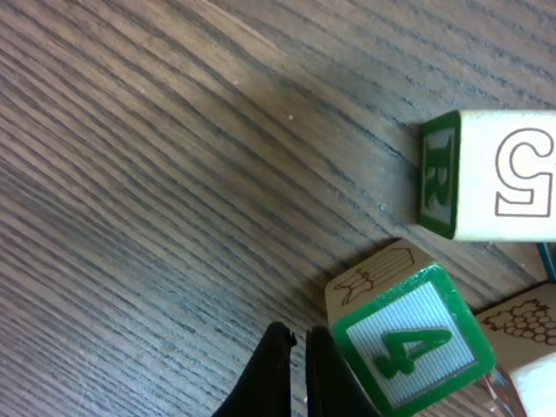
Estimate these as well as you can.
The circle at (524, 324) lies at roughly 10cm from the camera.
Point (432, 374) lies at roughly 8cm from the camera.
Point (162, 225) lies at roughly 12cm from the camera.
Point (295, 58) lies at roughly 11cm from the camera.
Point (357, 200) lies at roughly 11cm from the camera.
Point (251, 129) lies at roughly 11cm from the camera.
